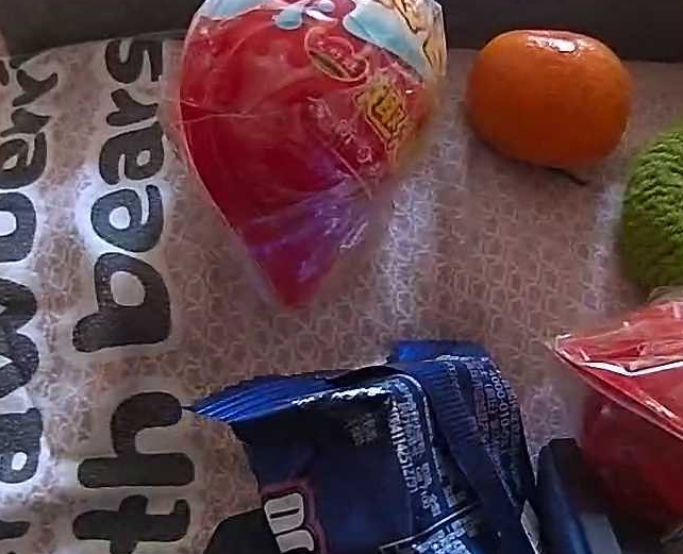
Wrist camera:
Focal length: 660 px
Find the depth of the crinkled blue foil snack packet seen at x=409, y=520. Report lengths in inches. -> Somewhere near 3.2 inches.
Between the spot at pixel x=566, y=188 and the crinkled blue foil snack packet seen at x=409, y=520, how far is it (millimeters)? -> 96 millimeters
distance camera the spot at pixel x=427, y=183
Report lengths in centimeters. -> Estimated at 14.5 centimeters.
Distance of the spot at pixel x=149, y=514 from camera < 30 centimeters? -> yes
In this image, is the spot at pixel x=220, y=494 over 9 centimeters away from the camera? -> yes
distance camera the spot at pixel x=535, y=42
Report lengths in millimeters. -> Its depth is about 137 millimeters.
